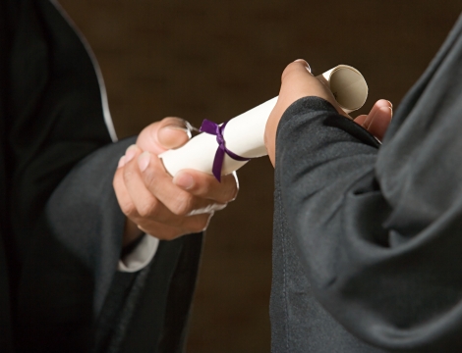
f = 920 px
Question: What depth does the camera see the white shirt cuff at, in mm?
Answer: 1149

Question: What depth does the camera see the purple ribbon at, in mm?
Answer: 968

Question: how wide would u say the purple ribbon is
[mm]
Answer: 11

